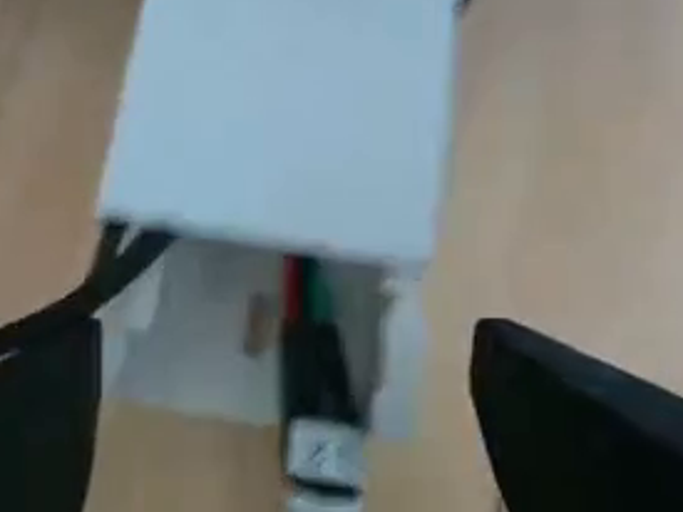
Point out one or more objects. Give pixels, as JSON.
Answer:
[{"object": "cables", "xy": [294, 346]}]

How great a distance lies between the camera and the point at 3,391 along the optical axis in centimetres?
7.9

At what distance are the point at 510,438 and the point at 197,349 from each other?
3.63 inches

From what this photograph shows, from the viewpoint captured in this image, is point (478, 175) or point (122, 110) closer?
point (122, 110)

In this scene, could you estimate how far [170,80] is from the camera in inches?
5.33

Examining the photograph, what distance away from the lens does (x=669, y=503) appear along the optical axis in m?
0.07

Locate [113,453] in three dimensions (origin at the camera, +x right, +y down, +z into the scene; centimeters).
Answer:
(-4.9, 4.2, 16.7)

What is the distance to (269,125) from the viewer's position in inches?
5.41

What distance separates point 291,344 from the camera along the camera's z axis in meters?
0.17

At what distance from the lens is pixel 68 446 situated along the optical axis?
9.8cm

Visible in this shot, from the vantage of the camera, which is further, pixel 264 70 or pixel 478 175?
pixel 478 175

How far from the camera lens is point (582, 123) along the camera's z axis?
0.713ft

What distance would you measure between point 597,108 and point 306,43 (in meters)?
0.10

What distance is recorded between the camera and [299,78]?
0.459 ft

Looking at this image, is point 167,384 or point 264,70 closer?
point 264,70

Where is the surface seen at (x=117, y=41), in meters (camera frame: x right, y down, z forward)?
(-0.054, -0.052, 0.188)

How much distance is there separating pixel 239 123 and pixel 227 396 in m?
0.07
